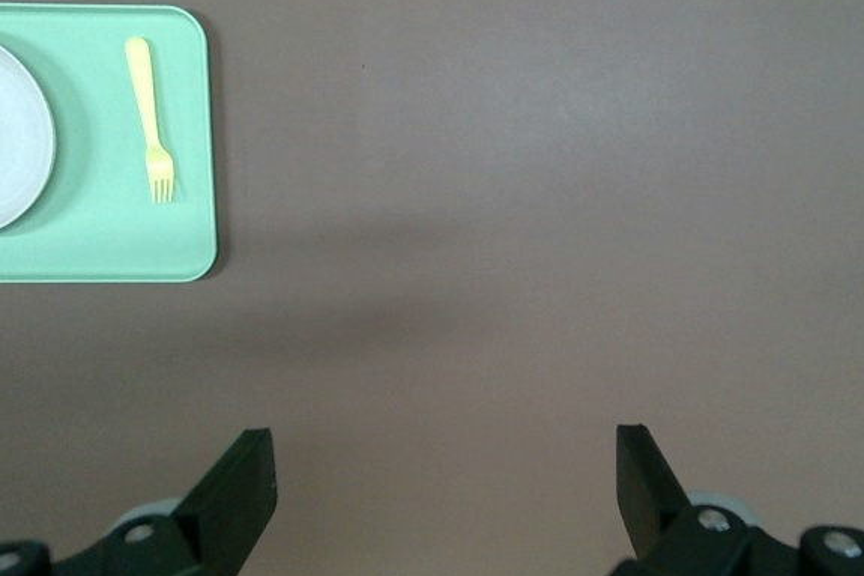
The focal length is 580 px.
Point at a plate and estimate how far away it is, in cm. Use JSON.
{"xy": [27, 145], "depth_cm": 56.0}
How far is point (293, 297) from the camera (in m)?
0.59
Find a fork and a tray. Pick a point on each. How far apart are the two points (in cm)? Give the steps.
Fork: pixel (138, 51), depth ≈ 55.2 cm
Tray: pixel (95, 227), depth ≈ 57.4 cm
Offset in the image plane ≈ 17.8 cm
Depth offset = 57.4 - 55.2 = 2.2 cm
Distance = √(offset in the image plane² + depth offset²) = √(17.8² + 2.2²) = 17.9 cm
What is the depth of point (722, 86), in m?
0.58
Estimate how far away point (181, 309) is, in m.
0.59
